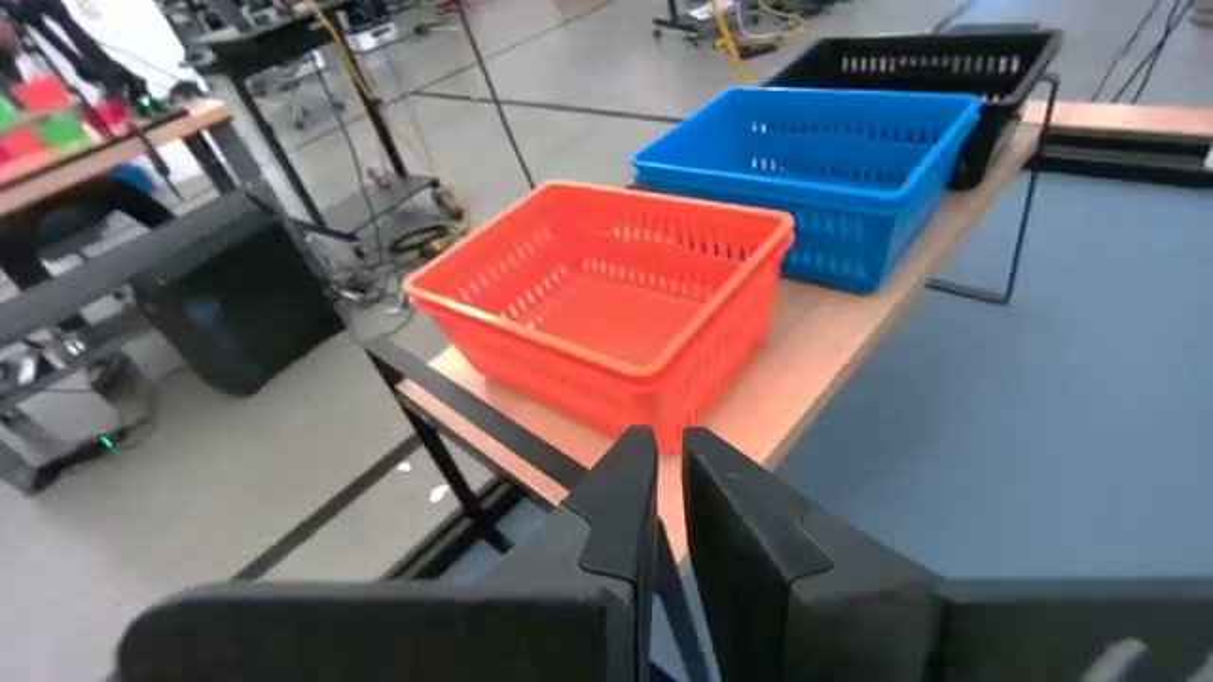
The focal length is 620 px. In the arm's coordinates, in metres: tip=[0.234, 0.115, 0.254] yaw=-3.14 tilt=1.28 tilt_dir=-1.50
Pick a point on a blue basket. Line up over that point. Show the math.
Blue basket: pixel (836, 158)
Going straight down, the gripper lands: below the image
Offset right in the image ≈ 0.110 m
Offset up in the image ≈ 0.286 m
Image right, in the arm's axes = (cos(yaw), sin(yaw)) = (cos(-3.14), sin(-3.14)) = (-1.000, -0.002)
Image up, in the arm's axes = (-sin(yaw), cos(yaw)) = (0.002, -1.000)
Move = offset right × image right + offset up × image up = 0.110 × (-1.000, -0.002) + 0.286 × (0.002, -1.000) = (-0.109, -0.286) m
Goal = tip + move = (0.234, 0.115) + (-0.109, -0.286) = (0.125, -0.171) m
Distance to move = √((-0.109)² + (-0.286)²) = 0.306 m
Lined up before moving (within 0.02 m)? 0.306 ≥ 0.02, so no
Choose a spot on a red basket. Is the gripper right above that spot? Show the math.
Red basket: pixel (599, 300)
Going straight down, the gripper lands: below the image
Offset right in the image ≈ -0.041 m
Offset up in the image ≈ 0.225 m
Image right, in the arm's axes = (cos(yaw), sin(yaw)) = (cos(-3.14), sin(-3.14)) = (-1.000, -0.002)
Image up, in the arm's axes = (-sin(yaw), cos(yaw)) = (0.002, -1.000)
Move = offset right × image right + offset up × image up = -0.041 × (-1.000, -0.002) + 0.225 × (0.002, -1.000) = (0.041, -0.225) m
Goal = tip + move = (0.234, 0.115) + (0.041, -0.225) = (0.275, -0.110) m
Distance to move = √(0.041² + (-0.225)²) = 0.229 m
Lined up (within 0.02 m)? 0.229 ≥ 0.02, so no
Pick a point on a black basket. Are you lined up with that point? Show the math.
Black basket: pixel (988, 65)
Going straight down, the gripper lands: below the image
Offset right in the image ≈ 0.224 m
Offset up in the image ≈ 0.347 m
Image right, in the arm's axes = (cos(yaw), sin(yaw)) = (cos(-3.14), sin(-3.14)) = (-1.000, -0.002)
Image up, in the arm's axes = (-sin(yaw), cos(yaw)) = (0.002, -1.000)
Move = offset right × image right + offset up × image up = 0.224 × (-1.000, -0.002) + 0.347 × (0.002, -1.000) = (-0.223, -0.347) m
Goal = tip + move = (0.234, 0.115) + (-0.223, -0.347) = (0.011, -0.232) m
Distance to move = √((-0.223)² + (-0.347)²) = 0.412 m
Lined up (within 0.02 m)? 0.412 ≥ 0.02, so no
